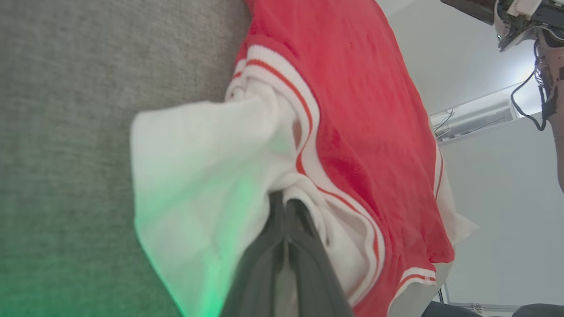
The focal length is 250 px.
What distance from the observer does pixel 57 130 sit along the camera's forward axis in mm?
65

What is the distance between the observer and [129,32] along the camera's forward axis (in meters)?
0.082

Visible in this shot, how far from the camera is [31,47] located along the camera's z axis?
0.207 ft

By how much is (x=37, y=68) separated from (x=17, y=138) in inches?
0.78

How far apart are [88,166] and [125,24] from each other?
0.161 ft

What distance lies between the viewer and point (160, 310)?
7.7 cm

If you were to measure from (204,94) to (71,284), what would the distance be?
2.84 inches

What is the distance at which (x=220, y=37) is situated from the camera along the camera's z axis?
110mm

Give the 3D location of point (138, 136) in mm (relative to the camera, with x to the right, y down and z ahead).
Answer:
(-45, -7, 77)

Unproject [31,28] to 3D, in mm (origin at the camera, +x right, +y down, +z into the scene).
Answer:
(-68, -35, 64)

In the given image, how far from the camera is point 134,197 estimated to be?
0.075 metres

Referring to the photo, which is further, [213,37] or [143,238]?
[213,37]

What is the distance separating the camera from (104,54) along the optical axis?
2.98 inches

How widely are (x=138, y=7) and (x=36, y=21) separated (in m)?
0.031

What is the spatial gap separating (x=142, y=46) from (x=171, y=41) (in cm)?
1.2

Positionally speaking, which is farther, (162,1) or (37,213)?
(162,1)

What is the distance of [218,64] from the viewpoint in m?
0.106

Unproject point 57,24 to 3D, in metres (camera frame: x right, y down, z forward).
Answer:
(-0.064, -0.038, 0.068)

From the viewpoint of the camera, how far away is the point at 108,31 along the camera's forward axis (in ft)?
0.255

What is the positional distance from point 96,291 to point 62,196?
28mm

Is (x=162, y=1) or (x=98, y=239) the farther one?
(x=162, y=1)
